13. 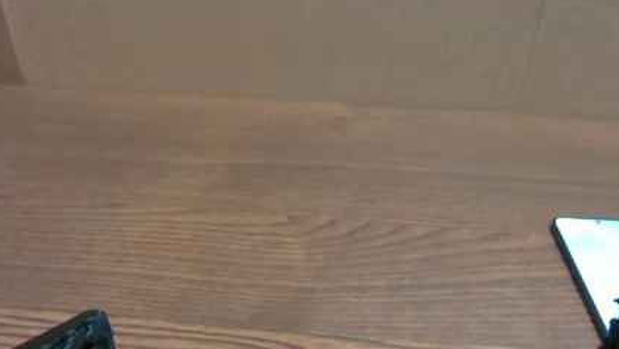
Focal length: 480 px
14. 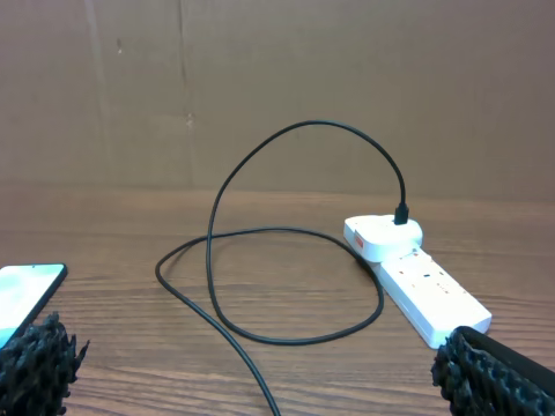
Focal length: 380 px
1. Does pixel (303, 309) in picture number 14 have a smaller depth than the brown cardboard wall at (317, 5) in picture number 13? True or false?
true
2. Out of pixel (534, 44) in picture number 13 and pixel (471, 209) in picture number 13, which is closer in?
pixel (471, 209) in picture number 13
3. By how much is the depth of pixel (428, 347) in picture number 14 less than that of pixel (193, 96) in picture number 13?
12.0 inches
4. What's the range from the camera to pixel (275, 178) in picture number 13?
18.0 inches
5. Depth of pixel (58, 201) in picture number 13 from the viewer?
17.3 inches
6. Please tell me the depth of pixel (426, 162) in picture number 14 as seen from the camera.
23.7 inches
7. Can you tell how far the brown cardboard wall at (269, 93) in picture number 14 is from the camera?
22.6 inches
